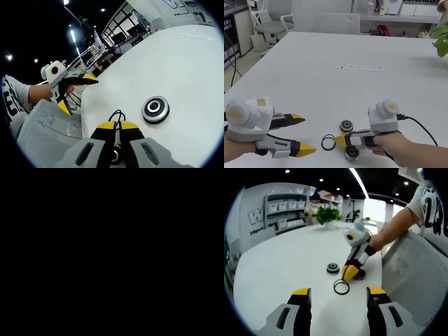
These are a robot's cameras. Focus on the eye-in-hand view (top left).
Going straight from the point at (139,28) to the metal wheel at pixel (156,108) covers 103.4 in.
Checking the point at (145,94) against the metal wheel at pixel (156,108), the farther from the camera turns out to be the point at (145,94).
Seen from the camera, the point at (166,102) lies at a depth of 3.3 in.
